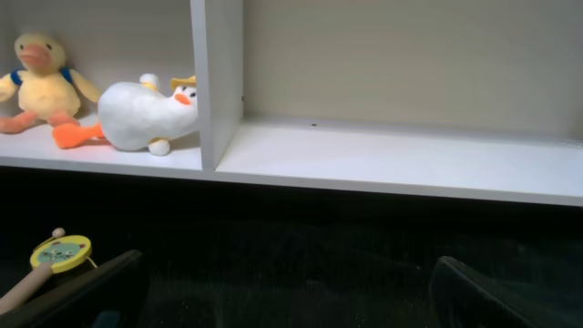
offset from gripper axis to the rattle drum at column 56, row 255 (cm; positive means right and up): -23, -14
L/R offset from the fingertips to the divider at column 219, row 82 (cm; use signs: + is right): -8
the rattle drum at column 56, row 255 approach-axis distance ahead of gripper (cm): 14
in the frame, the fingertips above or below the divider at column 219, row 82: below
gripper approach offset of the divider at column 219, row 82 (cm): 24
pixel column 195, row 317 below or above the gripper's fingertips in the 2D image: below
